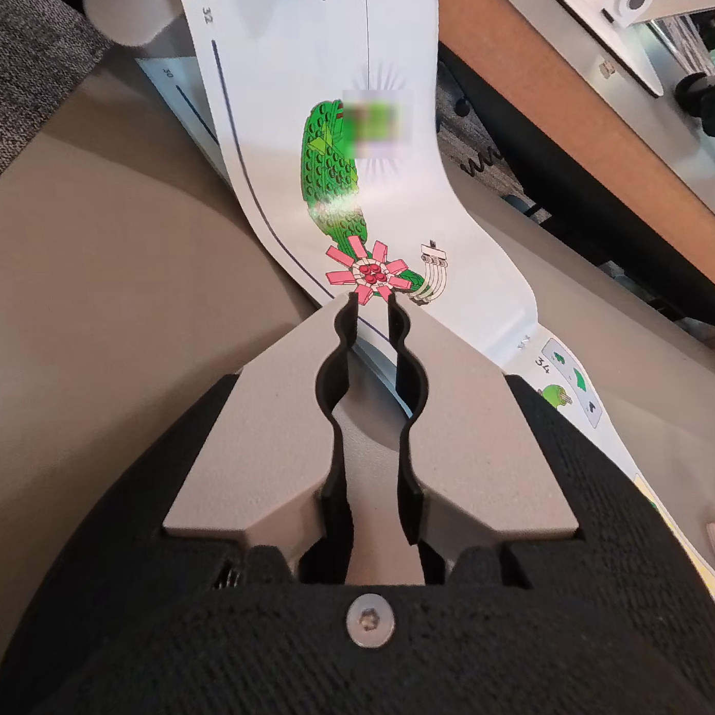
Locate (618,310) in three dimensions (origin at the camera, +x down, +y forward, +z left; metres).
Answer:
(-0.037, 0.310, -0.204)

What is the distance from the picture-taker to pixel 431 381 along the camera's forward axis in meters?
0.094

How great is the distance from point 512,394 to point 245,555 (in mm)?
60

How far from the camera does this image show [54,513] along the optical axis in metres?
0.107

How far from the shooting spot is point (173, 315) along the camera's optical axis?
0.137m

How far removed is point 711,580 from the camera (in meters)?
0.248

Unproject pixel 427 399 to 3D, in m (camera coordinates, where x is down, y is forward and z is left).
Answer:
(0.009, 0.089, -0.016)

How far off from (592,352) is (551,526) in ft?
0.791

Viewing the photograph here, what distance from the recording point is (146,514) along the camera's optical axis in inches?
2.75

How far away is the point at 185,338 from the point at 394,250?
10.3cm

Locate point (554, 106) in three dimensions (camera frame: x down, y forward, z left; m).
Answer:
(-0.139, 0.215, -0.110)

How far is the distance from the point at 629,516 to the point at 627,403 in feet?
0.807

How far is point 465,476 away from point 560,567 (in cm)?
1.9

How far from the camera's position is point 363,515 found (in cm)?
14.9

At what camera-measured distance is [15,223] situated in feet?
0.398

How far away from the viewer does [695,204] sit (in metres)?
0.255

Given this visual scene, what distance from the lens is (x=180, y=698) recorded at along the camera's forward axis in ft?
0.155
